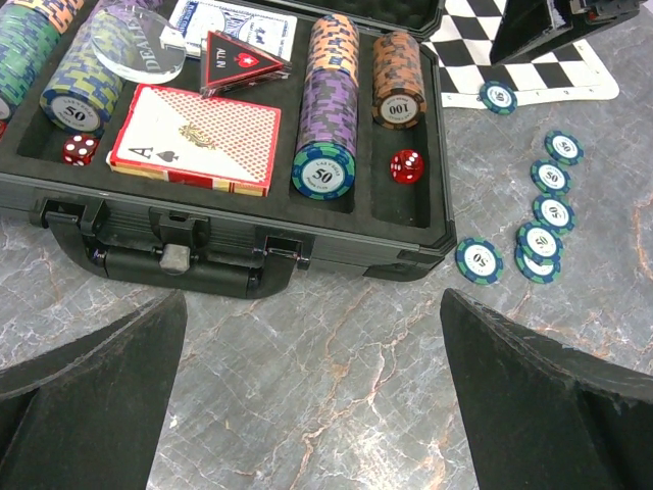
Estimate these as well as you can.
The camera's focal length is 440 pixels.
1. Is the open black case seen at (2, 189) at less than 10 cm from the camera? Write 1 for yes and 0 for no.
0
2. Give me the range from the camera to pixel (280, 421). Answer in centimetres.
27.0
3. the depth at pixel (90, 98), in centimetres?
25.6
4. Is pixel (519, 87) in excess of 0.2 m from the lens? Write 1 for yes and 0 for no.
1
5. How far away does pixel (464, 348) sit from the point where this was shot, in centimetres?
12.6
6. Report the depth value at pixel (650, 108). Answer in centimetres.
49.0
